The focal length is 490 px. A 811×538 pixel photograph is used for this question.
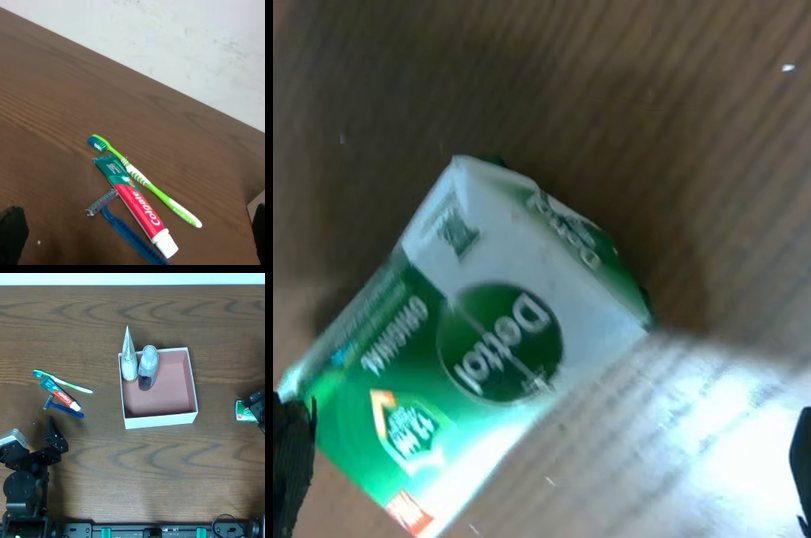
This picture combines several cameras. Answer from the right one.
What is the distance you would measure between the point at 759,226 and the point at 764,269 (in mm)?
11

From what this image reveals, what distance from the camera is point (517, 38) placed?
11.8cm

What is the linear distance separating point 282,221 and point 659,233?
109 millimetres

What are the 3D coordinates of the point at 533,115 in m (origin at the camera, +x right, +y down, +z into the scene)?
(-0.002, -0.038, 0.121)

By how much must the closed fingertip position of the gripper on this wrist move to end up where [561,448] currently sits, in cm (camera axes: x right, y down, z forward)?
(0.4, 1.7, 4.4)

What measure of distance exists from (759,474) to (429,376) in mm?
90

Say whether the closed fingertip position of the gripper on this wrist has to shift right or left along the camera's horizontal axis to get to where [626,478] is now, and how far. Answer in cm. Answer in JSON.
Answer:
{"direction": "right", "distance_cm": 2.2}

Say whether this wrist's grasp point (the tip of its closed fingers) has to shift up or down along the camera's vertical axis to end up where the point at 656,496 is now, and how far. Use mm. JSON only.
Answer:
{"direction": "down", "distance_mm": 29}

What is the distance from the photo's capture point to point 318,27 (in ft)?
0.422

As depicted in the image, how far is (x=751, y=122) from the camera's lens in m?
0.110

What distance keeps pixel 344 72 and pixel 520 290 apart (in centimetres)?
8.0

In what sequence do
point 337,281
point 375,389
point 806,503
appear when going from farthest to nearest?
point 337,281
point 375,389
point 806,503

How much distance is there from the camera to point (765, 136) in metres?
0.110

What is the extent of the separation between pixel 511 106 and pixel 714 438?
0.101 meters

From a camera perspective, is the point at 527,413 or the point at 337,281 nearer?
the point at 527,413

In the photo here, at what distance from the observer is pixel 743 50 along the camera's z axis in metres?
0.107

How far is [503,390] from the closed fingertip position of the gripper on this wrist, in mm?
17

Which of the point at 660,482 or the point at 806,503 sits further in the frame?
the point at 660,482

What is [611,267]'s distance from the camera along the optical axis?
0.357 feet

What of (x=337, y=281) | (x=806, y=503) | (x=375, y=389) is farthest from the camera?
(x=337, y=281)

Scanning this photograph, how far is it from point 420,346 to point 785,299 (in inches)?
3.41

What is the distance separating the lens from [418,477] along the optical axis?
0.118 metres

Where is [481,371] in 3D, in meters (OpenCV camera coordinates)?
(-0.013, 0.022, 0.106)

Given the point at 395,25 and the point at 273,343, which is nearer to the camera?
the point at 395,25

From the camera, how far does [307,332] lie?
0.150 m

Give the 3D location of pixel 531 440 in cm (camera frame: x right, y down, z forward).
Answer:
(-0.3, 4.9, 14.0)

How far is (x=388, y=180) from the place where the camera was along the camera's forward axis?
0.133 meters
